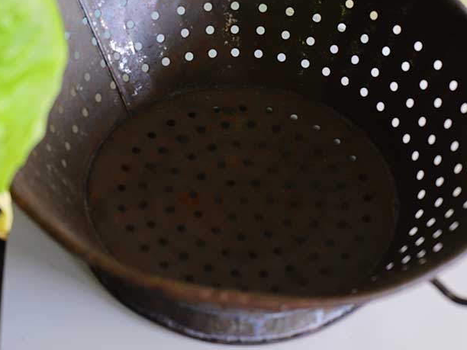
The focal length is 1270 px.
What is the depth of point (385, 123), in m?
0.654
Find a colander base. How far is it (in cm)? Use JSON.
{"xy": [244, 194], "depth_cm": 63.0}
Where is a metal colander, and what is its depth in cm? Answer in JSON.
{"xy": [269, 129], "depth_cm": 66.3}
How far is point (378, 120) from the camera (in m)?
0.659
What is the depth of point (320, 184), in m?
0.634
